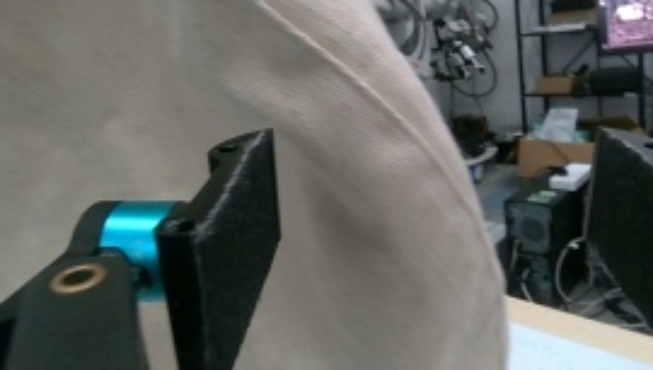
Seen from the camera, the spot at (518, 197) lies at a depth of 1.7 m.
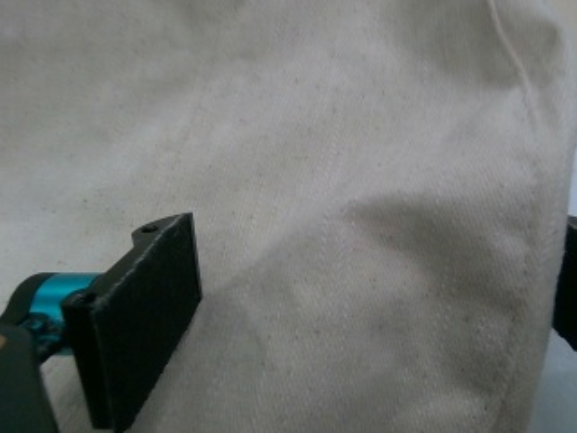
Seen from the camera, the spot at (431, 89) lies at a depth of 0.1 m.
